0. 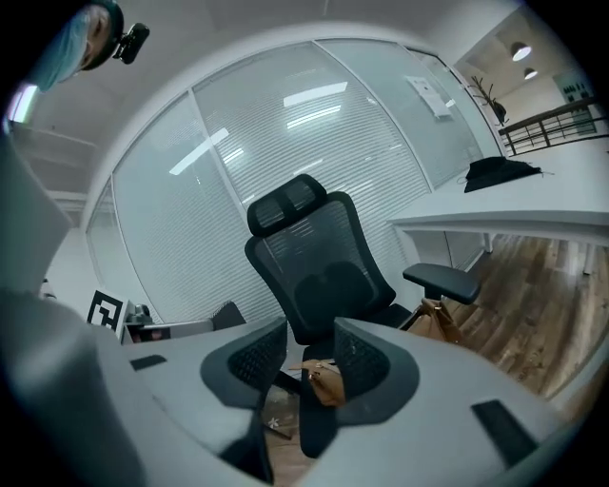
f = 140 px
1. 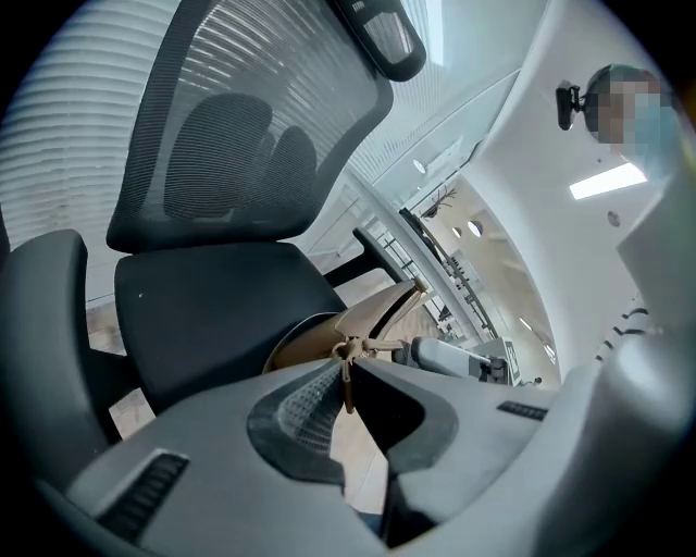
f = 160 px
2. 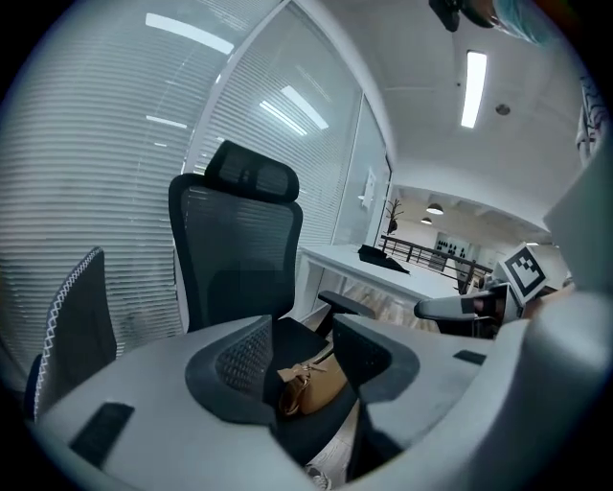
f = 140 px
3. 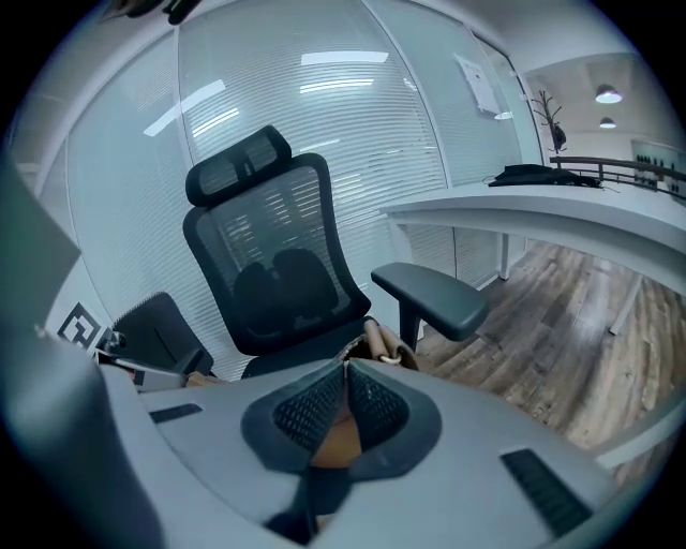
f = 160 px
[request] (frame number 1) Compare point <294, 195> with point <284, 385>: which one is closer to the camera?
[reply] point <284, 385>
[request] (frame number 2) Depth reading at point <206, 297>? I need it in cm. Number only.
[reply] 37.9
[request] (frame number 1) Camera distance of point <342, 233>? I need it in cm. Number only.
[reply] 145.8
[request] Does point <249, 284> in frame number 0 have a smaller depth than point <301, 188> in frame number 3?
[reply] No.
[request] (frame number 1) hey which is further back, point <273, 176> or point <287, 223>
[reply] point <287, 223>
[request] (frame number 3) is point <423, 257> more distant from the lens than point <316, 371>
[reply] Yes.
